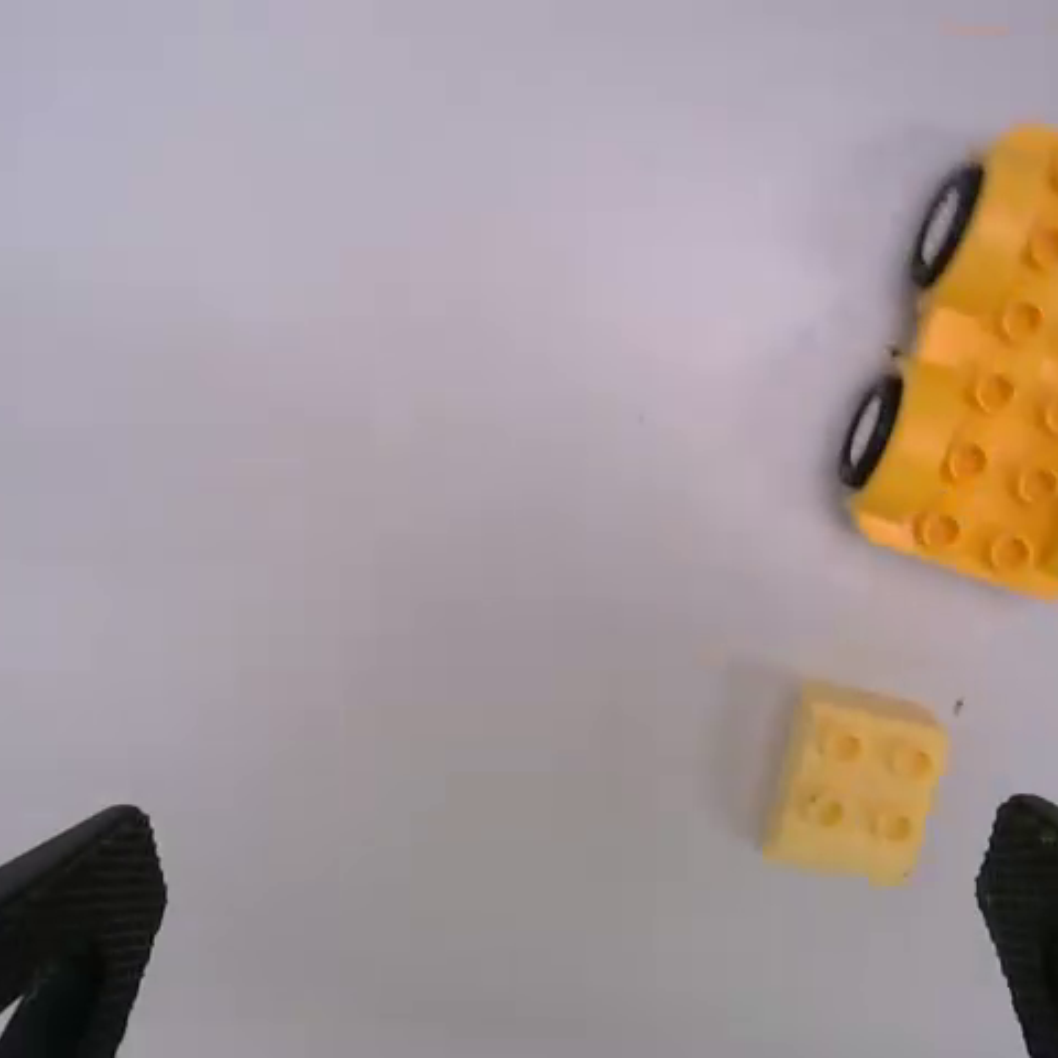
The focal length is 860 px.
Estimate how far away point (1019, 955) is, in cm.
8.8
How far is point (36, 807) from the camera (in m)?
0.245
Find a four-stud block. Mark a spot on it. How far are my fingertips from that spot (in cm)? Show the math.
Where the fingertips would meet: pixel (574, 849), depth ~ 9.5 cm
Four-stud block: pixel (858, 783), depth ~ 20.2 cm
Ahead = object depth - fingertip depth = 20.2 - 9.5 = 10.7 cm
Right of the fingertips ~ 6.7 cm
Down from the fingertips ~ 2.4 cm
Distance = sqrt(ahead**2 + right**2 + down**2) = sqrt(10.7**2 + 6.7**2 + 2.4**2) = 12.9 cm
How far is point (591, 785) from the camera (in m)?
0.230
